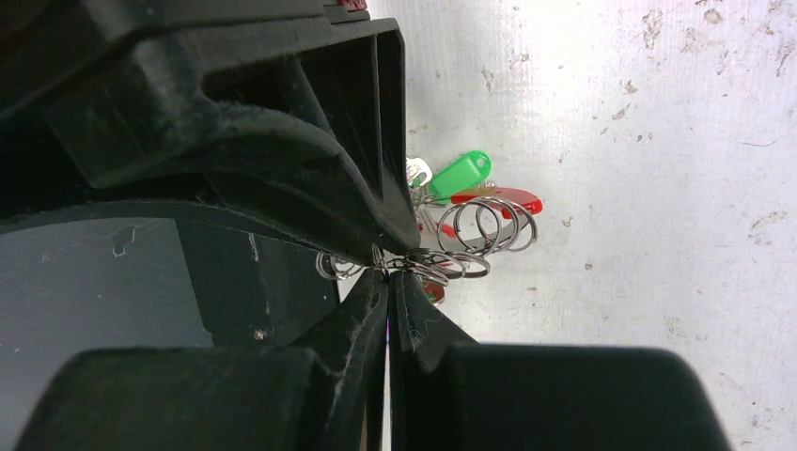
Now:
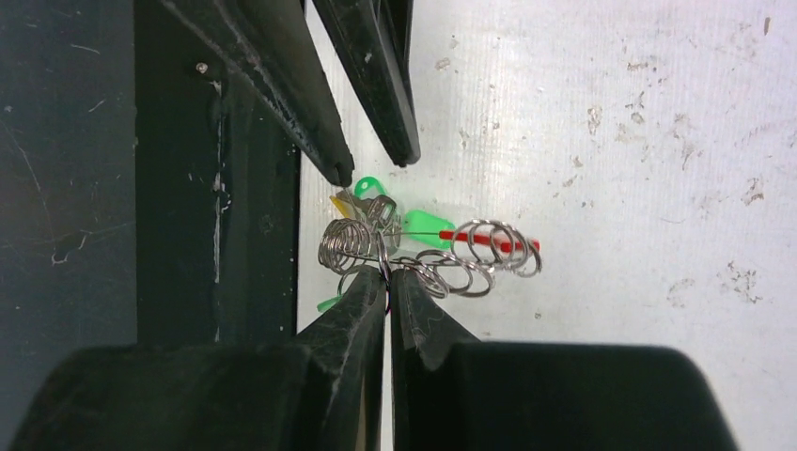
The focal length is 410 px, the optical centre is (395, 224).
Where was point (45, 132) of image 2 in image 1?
hidden
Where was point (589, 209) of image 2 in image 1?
[647, 143]
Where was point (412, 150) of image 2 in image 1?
moved
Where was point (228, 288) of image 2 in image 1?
[269, 265]
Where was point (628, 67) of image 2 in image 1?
out of view
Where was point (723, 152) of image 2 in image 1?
out of view
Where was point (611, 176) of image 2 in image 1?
[675, 98]
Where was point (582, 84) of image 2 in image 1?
out of view
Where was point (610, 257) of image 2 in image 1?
[674, 196]
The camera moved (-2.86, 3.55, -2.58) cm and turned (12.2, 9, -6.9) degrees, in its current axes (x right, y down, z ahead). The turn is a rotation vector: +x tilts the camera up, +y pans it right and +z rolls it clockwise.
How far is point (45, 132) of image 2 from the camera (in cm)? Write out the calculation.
Match in image 1: hidden, so can't triangulate
Estimated depth ≈ 33.5 cm
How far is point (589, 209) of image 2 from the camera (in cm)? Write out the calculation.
Match in image 1: (647, 143)
Lens distortion: small
Without the rotation = (647, 143) rotated by (-12.2, -9, 6.9) degrees = (565, 258)
Parallax in y = 258 − 209 = 49 px
Pixels from centre = 258 − 224 = 34 px
Depth = (focal length × move down − pixels from centre × move ahead) / parallax = (410 × 3.55 − 34 × (-2.58)) / 49 = (1455.5 − (-87.72)) / 49 = 1543.22 / 49 = 31.5 cm
